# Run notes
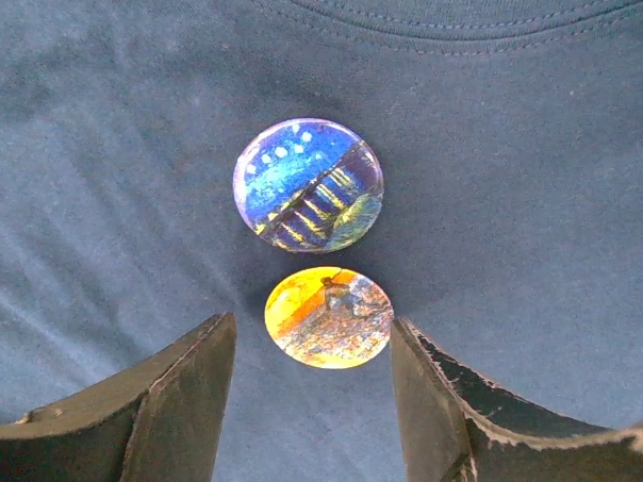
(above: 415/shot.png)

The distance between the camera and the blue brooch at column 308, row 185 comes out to 13 cm.
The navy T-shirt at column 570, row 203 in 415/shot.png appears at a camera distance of 14 cm.
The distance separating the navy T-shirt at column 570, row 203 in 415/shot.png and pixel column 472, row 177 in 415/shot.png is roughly 3 cm.
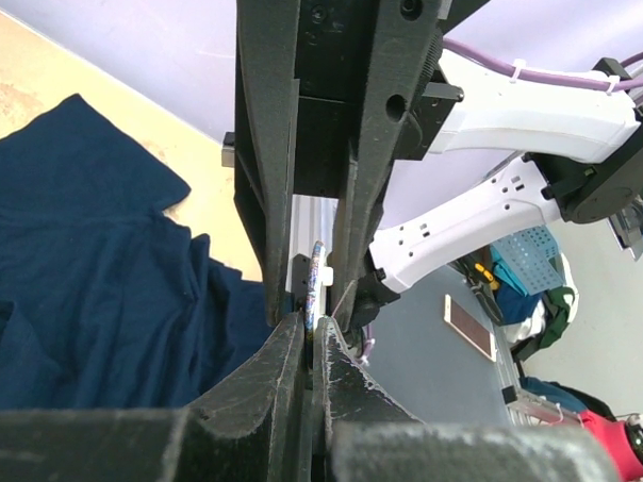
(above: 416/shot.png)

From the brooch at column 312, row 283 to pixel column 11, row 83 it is 54 cm.
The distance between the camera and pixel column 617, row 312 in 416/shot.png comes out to 238 cm.
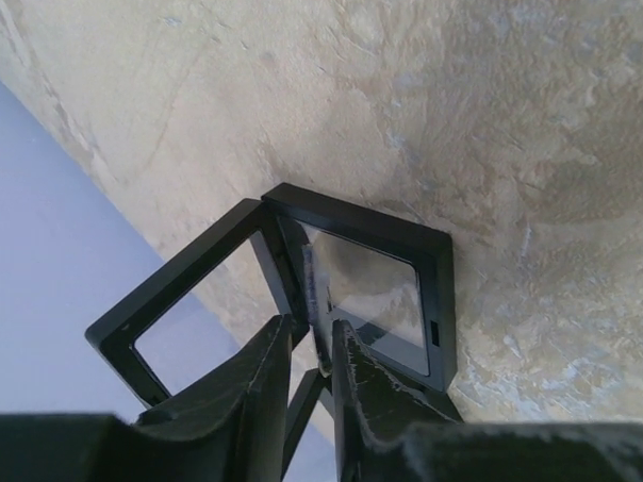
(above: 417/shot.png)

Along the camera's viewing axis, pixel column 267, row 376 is 9 cm out.
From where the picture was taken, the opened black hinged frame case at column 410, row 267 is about 14 cm away.
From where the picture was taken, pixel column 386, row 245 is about 13 cm away.
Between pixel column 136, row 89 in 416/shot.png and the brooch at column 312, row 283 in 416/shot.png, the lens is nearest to the brooch at column 312, row 283 in 416/shot.png.
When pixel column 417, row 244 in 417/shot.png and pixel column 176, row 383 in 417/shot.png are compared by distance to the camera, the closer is pixel column 417, row 244 in 417/shot.png.
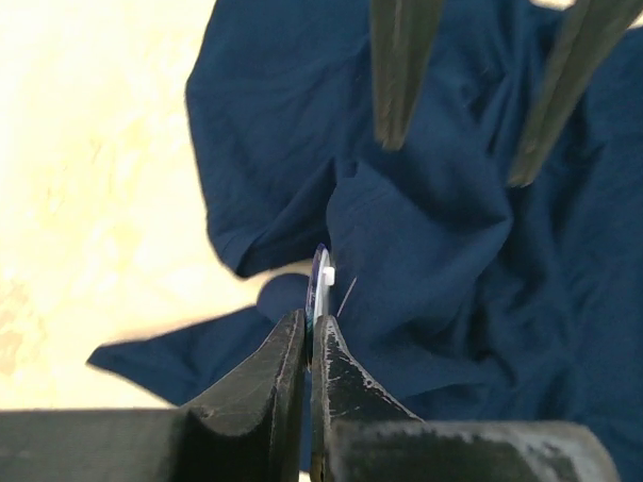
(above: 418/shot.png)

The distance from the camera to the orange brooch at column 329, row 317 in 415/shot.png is 15 cm.
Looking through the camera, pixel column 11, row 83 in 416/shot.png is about 52 cm away.
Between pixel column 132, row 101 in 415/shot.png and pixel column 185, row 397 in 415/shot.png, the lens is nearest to pixel column 185, row 397 in 415/shot.png.
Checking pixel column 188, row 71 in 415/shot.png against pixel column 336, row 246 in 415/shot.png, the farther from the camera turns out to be pixel column 336, row 246 in 415/shot.png.
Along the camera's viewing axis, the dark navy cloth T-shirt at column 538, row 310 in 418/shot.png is 28 cm out.
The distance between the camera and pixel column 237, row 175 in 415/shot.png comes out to 13 cm.
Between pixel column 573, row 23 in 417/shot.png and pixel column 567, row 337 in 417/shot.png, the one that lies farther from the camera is pixel column 567, row 337 in 417/shot.png.
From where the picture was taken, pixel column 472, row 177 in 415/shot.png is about 13 cm away.
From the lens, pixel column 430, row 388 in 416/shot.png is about 71 cm away.
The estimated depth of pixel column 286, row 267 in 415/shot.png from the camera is 15 cm.
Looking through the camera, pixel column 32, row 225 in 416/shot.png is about 44 cm away.
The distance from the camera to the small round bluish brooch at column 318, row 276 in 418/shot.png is 15 cm.
